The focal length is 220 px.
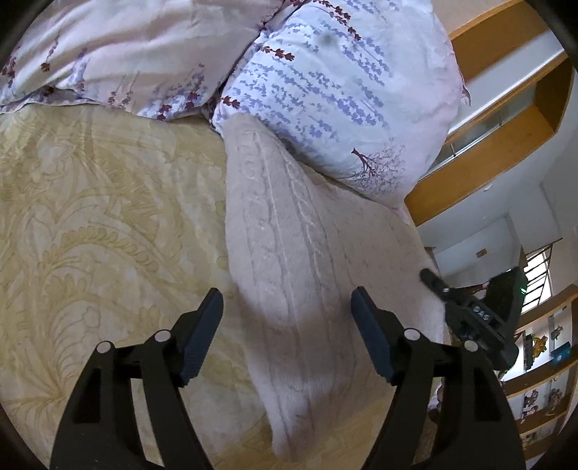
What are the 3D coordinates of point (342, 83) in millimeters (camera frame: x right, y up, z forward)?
(55, 154, 181)

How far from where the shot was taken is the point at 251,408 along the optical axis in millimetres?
106

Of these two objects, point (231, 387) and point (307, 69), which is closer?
point (231, 387)

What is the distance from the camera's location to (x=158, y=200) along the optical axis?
5.18 inches

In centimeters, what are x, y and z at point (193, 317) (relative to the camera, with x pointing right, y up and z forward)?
(-4.0, -3.4, 8.4)

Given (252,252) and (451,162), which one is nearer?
(252,252)

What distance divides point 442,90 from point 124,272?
437mm

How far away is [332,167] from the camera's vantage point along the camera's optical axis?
257 millimetres

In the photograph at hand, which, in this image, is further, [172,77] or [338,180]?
[338,180]

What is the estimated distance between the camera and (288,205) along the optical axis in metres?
0.14

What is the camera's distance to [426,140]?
0.893ft

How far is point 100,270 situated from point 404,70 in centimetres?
34.3

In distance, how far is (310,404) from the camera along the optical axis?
9.2 centimetres

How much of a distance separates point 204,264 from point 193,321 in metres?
0.06

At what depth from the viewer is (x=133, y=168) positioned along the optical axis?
12.6 centimetres

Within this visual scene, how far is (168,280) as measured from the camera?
0.379 feet

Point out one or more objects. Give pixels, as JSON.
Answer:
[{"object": "pale pinkish cable-knit garment", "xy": [289, 253]}]

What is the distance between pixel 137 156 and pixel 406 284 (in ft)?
0.90
